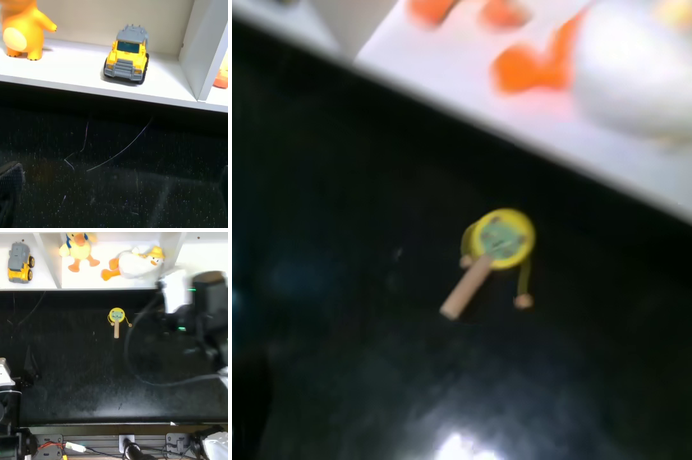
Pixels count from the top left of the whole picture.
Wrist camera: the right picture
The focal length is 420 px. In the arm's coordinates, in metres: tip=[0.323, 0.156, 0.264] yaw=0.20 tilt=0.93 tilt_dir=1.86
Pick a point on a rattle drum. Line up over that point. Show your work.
Rattle drum: at (493, 249)
Spot straight below the gripper: (537, 371)
Gap right in the picture ≈ -0.036 m
Gap up in the picture ≈ 0.100 m
Picture right, in the arm's axes = (cos(yaw), sin(yaw)) = (cos(0.20), sin(0.20)) = (0.980, 0.199)
Picture up, in the arm's axes = (-sin(yaw), cos(yaw)) = (-0.199, 0.980)
Move = gap right * picture right + gap up * picture up = -0.036 * (0.980, 0.199) + 0.100 * (-0.199, 0.980) = (-0.055, 0.091) m
Target = tip + move = (0.323, 0.156) + (-0.055, 0.091) = (0.268, 0.247) m
Length of the move = sqrt((-0.055)^2 + 0.091^2) = 0.106 m
Lined up already (within 0.02 m)? 0.106 >= 0.02, so no
